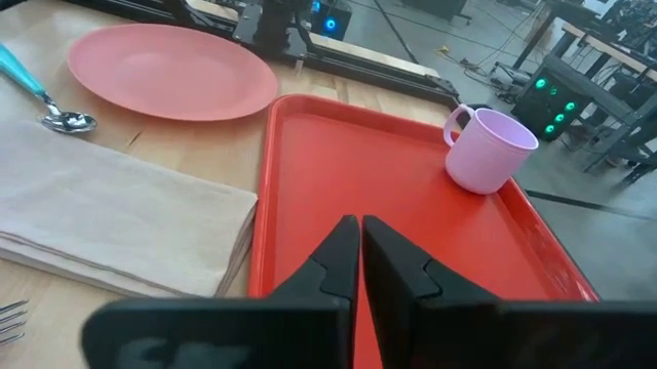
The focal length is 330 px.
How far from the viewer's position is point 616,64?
112.73 inches

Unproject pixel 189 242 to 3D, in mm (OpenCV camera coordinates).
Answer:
(-112, 48, 268)

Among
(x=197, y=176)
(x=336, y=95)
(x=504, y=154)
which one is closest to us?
(x=197, y=176)

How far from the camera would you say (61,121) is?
30.6cm

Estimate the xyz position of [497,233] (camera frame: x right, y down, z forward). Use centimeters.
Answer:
(20.9, 6.1, 40.6)

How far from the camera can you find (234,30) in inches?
21.48

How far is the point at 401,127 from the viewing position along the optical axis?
0.506m

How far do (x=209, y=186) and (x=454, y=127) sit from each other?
412mm

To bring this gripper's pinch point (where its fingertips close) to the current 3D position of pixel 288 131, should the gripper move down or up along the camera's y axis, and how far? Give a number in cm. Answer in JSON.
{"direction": "up", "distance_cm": 8.5}

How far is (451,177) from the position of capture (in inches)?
18.35

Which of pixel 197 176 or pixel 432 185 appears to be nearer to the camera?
pixel 197 176

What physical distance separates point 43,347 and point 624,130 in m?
3.515

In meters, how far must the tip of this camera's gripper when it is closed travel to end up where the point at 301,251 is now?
0.196

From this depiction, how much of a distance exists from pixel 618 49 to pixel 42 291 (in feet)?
11.993

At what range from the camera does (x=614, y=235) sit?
2300 millimetres

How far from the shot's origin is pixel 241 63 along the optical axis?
0.504 metres

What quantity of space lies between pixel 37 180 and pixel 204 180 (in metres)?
0.126

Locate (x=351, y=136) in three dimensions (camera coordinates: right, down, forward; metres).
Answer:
(0.034, -0.065, 0.465)

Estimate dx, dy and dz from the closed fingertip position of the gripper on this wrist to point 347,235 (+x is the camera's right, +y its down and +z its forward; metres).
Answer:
(-0.005, -0.004, -0.018)

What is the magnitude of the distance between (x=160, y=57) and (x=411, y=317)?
1.674 ft

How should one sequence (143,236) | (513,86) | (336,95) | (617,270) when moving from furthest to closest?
(513,86) → (617,270) → (336,95) → (143,236)

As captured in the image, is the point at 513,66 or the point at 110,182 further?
the point at 513,66

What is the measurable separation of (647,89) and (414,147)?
10.772ft

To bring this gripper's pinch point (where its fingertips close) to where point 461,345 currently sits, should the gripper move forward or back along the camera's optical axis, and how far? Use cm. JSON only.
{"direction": "back", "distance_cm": 6.3}

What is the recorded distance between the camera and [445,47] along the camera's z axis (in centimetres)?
424.3

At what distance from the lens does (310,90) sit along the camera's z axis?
20.92 inches

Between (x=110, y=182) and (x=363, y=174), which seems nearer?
(x=110, y=182)
